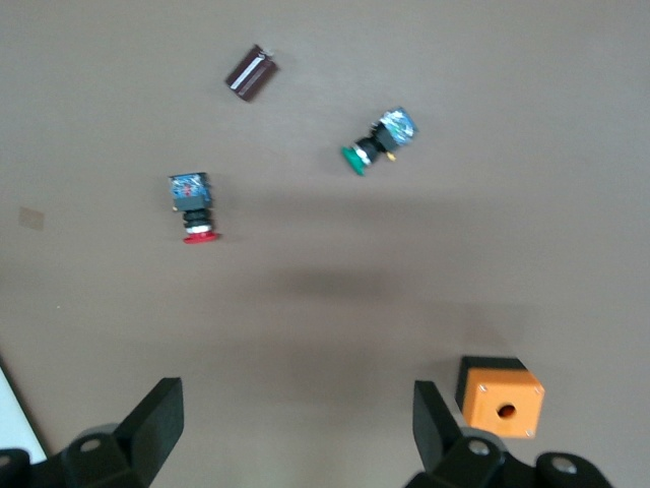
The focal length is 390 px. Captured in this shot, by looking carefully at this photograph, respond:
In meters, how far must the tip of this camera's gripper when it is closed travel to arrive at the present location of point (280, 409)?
0.413

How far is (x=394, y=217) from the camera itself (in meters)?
0.465

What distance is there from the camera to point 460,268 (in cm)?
48.1

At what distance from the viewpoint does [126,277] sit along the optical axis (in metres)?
0.490

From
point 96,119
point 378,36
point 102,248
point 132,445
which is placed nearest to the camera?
point 132,445

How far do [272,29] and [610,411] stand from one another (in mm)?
647

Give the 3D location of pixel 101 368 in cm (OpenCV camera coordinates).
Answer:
(-30.6, 16.6, 52.6)

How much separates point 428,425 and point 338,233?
0.353m

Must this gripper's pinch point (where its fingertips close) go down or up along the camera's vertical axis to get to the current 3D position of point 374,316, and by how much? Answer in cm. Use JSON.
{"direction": "down", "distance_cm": 3.0}

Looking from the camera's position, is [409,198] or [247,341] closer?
[409,198]

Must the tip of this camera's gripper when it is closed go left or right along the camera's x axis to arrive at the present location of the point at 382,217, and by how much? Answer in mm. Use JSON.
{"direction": "right", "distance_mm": 75}

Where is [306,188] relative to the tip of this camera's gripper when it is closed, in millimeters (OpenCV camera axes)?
(-14, -126, 294)

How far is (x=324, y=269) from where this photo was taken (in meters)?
0.484

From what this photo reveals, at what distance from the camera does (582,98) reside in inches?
16.79

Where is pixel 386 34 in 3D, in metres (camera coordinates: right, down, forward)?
(0.062, -0.223, 0.412)

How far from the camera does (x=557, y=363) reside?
51.4 cm

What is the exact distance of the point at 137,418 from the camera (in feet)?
0.394

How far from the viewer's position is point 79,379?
530 millimetres

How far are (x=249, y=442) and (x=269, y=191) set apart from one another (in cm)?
35.8

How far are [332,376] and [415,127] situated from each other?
33.1 cm

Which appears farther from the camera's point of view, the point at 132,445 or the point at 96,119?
the point at 96,119

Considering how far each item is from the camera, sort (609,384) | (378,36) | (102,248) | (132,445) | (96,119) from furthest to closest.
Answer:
(609,384) → (102,248) → (96,119) → (378,36) → (132,445)

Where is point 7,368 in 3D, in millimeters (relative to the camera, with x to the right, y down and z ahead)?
(-432, 166, 527)

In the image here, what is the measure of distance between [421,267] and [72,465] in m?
0.424

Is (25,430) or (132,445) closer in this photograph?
(132,445)

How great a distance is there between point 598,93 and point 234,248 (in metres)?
0.447

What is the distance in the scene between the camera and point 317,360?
20.38 inches
